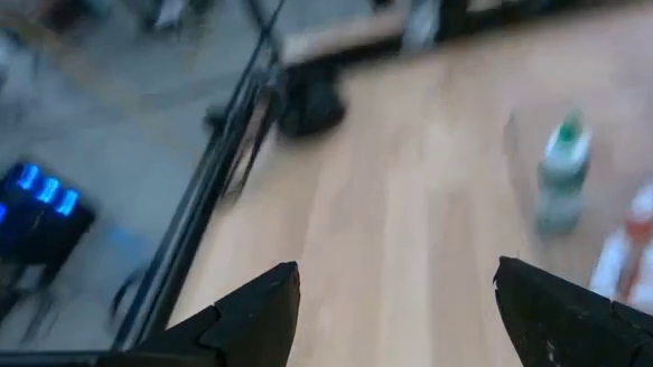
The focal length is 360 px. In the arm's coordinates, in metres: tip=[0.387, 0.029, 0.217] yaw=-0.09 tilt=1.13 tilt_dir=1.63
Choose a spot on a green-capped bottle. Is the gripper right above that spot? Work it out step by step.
Green-capped bottle: pixel (560, 168)
Spot straight below the gripper: below the picture
Gap right in the picture: about 0.108 m
Gap up in the picture: about 0.145 m
Picture right, in the arm's axes = (cos(yaw), sin(yaw)) = (cos(-0.09), sin(-0.09)) = (0.996, -0.090)
Picture up, in the arm's axes = (-sin(yaw), cos(yaw)) = (0.090, 0.996)
Move = gap right * picture right + gap up * picture up = 0.108 * (0.996, -0.090) + 0.145 * (0.090, 0.996) = (0.121, 0.135) m
Goal = tip + move = (0.387, 0.029) + (0.121, 0.135) = (0.508, 0.164) m
Distance to move = sqrt(0.121^2 + 0.135^2) = 0.181 m
Lined up (within 0.02 m)? 0.181 >= 0.02, so no
